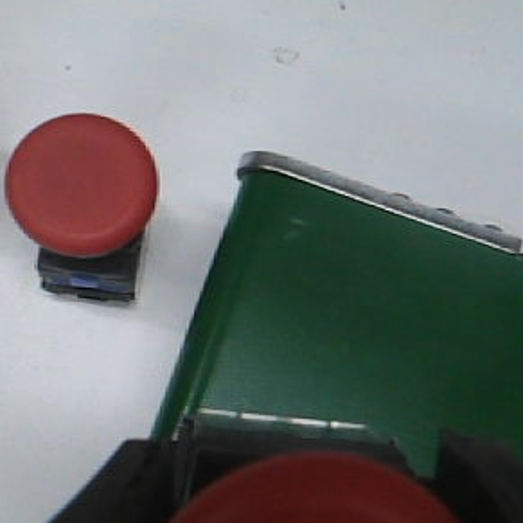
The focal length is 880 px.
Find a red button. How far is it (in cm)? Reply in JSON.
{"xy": [79, 173], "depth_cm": 22.7}
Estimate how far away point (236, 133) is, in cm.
31.5
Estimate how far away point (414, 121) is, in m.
0.326
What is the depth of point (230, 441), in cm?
13.5
